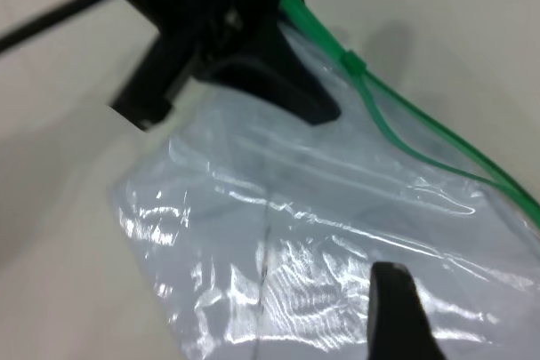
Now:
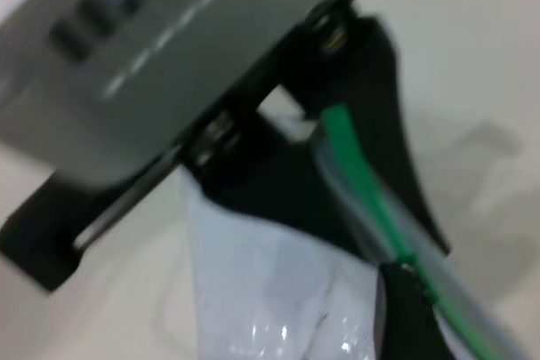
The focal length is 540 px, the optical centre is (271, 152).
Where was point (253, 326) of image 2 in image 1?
[213, 273]
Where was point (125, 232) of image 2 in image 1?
[91, 200]
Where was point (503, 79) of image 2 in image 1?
[415, 62]
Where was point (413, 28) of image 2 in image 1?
[342, 18]
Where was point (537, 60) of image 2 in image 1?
[441, 46]
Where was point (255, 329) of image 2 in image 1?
[214, 275]
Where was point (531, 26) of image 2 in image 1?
[437, 18]
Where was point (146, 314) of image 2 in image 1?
[115, 269]
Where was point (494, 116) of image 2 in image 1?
[407, 93]
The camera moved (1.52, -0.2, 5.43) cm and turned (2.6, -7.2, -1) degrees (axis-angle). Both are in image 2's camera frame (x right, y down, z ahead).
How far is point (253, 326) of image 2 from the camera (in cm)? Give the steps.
Match in image 1: (213, 273)
Lens distortion: small
With the camera's turn undone = (213, 273) rotated by (-2.6, 7.2, 1) degrees = (278, 298)
Parallax in y = 298 - 326 = -28 px
Pixels from centre = 298 - 152 = 146 px
Depth = (focal length × move down - pixels from centre × move ahead) / parallax = (540 × (-0.2) - 146 × 5.43) / (-28) = (-108 - 792.78) / (-28) = -900.78 / (-28) = 32.2 cm
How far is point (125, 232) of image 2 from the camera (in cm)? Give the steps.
Match in image 1: (91, 200)
Lens distortion: small
With the camera's turn undone = (91, 200) rotated by (-2.6, 7.2, 1) degrees = (162, 220)
Parallax in x = 162 - 125 = 37 px
Pixels from centre = 162 - 271 = -109 px
Depth = (focal length × move right - pixels from centre × move ahead) / parallax = (540 × 1.52 - (-109) × 5.43) / 37 = (820.8 - (-591.87)) / 37 = 1412.67 / 37 = 38.2 cm
